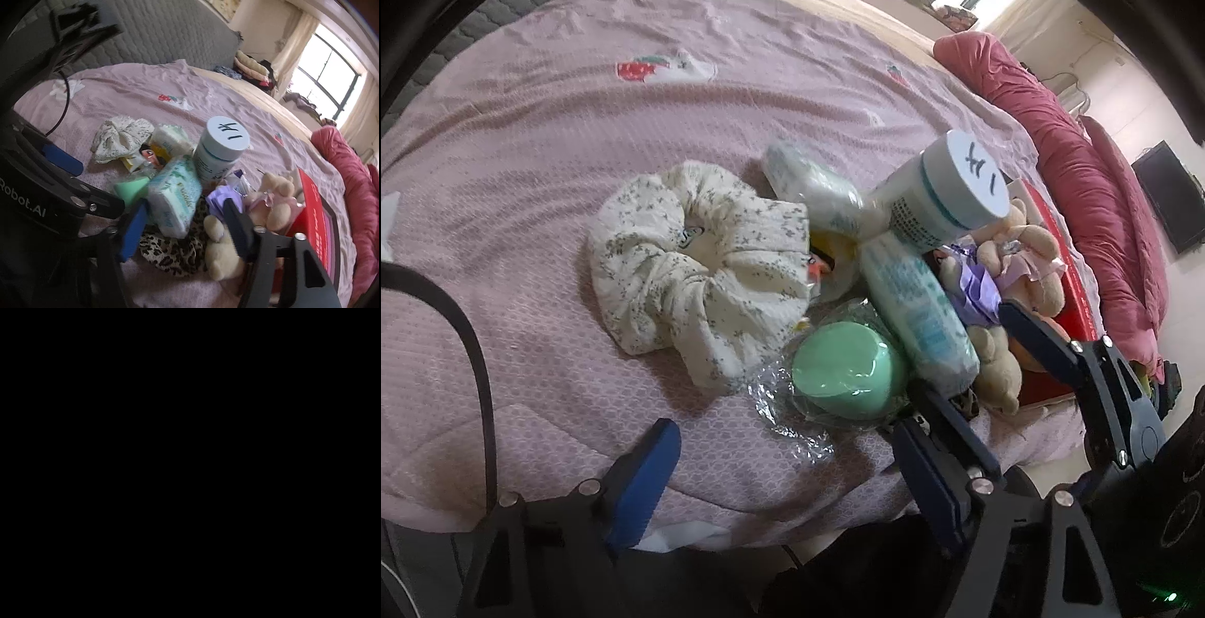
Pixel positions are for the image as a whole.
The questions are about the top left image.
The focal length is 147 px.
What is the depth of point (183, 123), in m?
0.290
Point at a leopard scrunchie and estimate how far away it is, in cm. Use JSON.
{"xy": [175, 251], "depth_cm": 11.4}
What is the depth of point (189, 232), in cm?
13.2
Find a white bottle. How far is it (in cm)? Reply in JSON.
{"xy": [220, 149], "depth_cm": 13.3}
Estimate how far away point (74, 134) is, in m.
0.176
